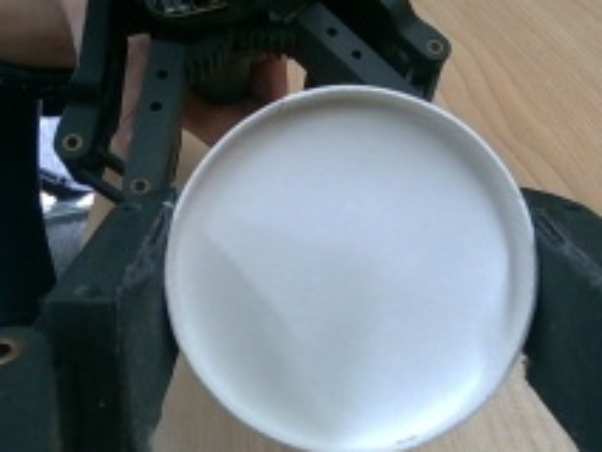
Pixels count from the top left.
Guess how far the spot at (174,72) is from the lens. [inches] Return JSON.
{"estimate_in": 6.8}

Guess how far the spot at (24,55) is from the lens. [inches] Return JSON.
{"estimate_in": 13.5}

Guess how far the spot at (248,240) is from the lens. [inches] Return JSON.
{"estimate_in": 3.5}

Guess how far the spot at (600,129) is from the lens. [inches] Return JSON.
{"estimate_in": 12.0}

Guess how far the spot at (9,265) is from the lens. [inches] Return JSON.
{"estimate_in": 19.9}

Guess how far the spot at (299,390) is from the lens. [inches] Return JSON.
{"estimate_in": 3.4}

